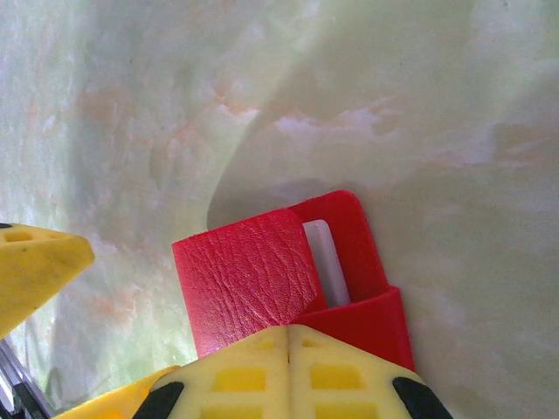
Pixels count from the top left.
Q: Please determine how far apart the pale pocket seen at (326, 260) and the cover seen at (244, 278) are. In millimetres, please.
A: Roughly 29 mm in a straight line.
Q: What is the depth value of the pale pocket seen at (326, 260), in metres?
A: 0.096 m.
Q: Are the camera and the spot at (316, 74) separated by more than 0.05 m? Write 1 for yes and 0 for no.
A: 1
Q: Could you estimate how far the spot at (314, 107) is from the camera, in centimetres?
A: That's 10.3 cm.
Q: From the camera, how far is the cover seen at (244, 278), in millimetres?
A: 109 mm.
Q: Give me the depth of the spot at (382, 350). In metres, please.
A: I'd say 0.088 m.
